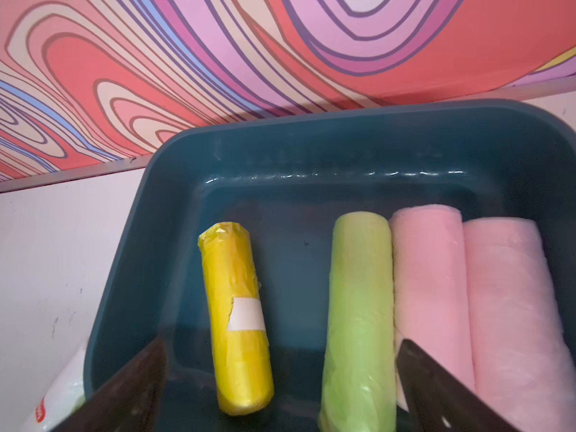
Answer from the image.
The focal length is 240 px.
The spot at pixel column 370, row 124 and the spot at pixel column 339, row 100: which of them is farther from the lens?
The spot at pixel column 339, row 100 is further away.
Depth reading at the spot at pixel column 40, row 155? No need to be exact.
Somewhere near 39 cm.
Is it the spot at pixel column 224, row 159 or the spot at pixel column 398, row 405 that's farther from the camera?
The spot at pixel column 224, row 159, by depth.
what is distance of the spot at pixel column 123, row 118 to the camera
No need to be exact.
I'd estimate 33 cm.
Is the gap between the camera and the spot at pixel column 107, row 297 smaller than 28 cm? Return a boolean.
True
